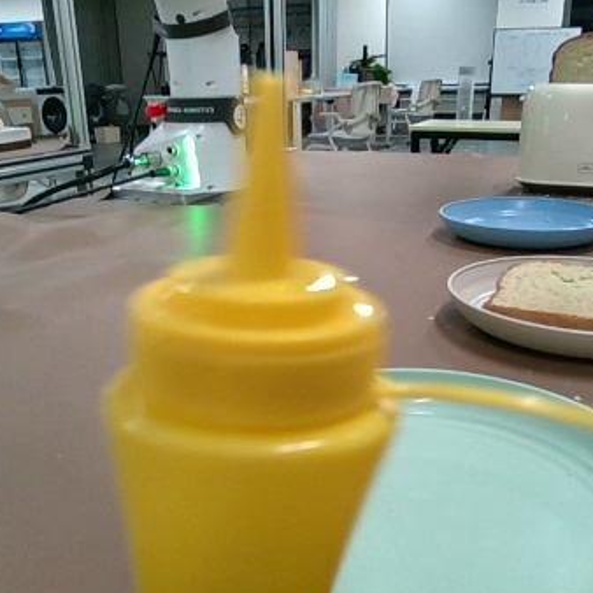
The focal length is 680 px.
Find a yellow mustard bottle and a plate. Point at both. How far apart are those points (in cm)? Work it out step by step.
Yellow mustard bottle: at (248, 420), depth: about 9.1 cm
Plate: at (532, 534), depth: about 27.2 cm
Difference in the image plane: about 12.1 cm
Depth difference = 27.2 - 9.1 = 18.1 cm
Total distance = sqrt(difference in the image plane^2 + depth difference^2) = sqrt(12.1^2 + 18.1^2) = 21.8 cm
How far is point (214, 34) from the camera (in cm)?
101.0
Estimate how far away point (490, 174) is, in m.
1.27
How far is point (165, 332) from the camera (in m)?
0.09
